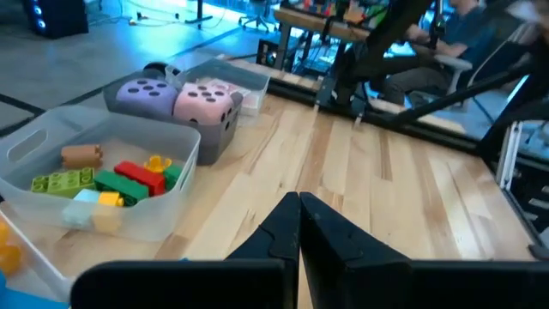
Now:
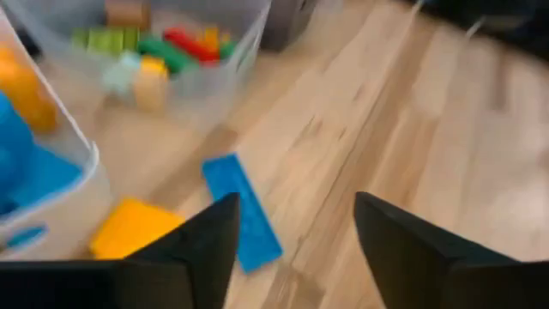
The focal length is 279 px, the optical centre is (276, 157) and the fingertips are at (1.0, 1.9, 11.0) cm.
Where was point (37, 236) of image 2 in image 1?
out of view
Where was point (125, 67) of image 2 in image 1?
[87, 205]
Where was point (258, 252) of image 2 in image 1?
out of view
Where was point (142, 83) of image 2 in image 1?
[101, 215]
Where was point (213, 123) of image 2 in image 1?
[165, 234]
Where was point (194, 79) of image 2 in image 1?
[145, 205]
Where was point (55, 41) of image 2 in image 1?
[17, 191]
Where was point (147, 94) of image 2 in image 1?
[105, 224]
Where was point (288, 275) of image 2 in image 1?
out of view
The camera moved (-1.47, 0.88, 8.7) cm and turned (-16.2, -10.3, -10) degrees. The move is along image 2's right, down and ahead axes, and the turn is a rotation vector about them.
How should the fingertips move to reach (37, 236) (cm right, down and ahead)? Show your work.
In image 1: out of view, so can't triangulate
Depth: about 16.7 cm
Right of the camera: about -14.5 cm
Down from the camera: about 4.8 cm
From the fingertips = (right, down, depth) - fingertips = (-14.5, 4.8, 16.7) - (1.0, 1.9, 11.0) = (-15.5, 2.9, 5.7) cm
Would closing now pinch that exact spot? no
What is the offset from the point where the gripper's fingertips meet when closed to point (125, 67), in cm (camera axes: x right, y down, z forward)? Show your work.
In image 1: (87, 205)
Lens distortion: small, but the parallax is too slight for a reliable depth
Depth: about 23.6 cm
Right of the camera: about -12.9 cm
Down from the camera: about -7.7 cm
From the fingertips = (right, down, depth) - fingertips = (-12.9, -7.7, 23.6) - (1.0, 1.9, 11.0) = (-13.9, -9.6, 12.6) cm
Would closing now pinch that exact spot? no
